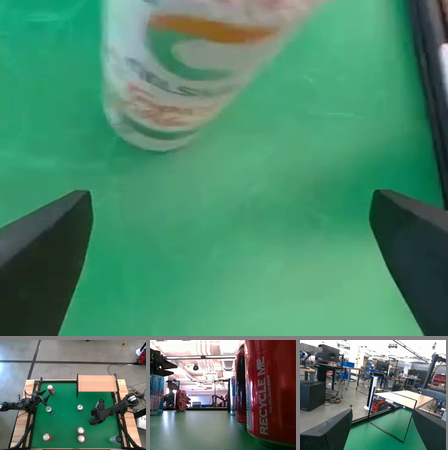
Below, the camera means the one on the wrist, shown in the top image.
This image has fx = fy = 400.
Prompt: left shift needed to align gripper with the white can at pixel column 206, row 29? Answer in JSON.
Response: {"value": true}

